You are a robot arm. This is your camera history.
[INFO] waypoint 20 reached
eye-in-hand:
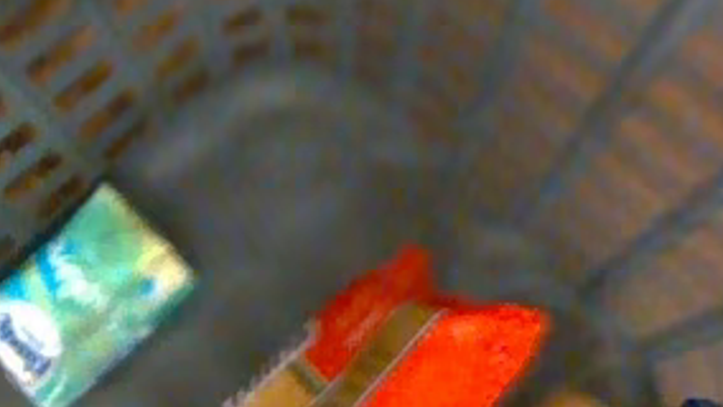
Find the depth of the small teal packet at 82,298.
0.321 meters

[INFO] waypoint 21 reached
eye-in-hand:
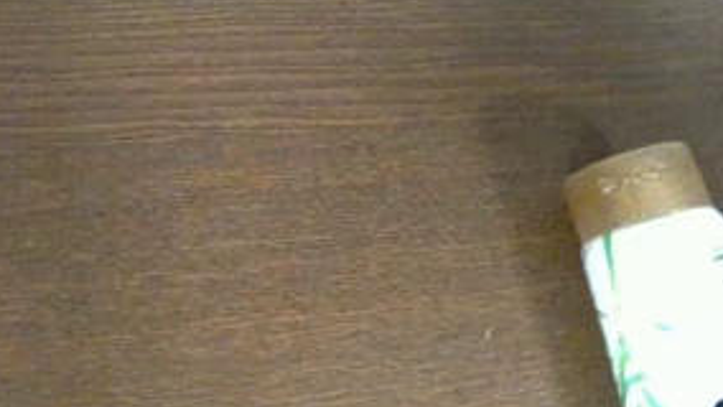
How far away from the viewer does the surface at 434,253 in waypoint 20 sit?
0.337 meters

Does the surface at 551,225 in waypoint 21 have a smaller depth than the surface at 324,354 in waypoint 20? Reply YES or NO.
NO

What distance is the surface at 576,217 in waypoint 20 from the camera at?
0.286 meters

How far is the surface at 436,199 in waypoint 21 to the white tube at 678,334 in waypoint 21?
0.101 meters

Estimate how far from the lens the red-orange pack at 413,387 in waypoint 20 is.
0.267 meters

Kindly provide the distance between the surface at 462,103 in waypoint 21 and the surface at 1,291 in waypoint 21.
0.197 meters

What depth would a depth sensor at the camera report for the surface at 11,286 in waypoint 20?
0.324 meters

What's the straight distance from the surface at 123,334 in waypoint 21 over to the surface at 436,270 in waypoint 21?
0.120 meters

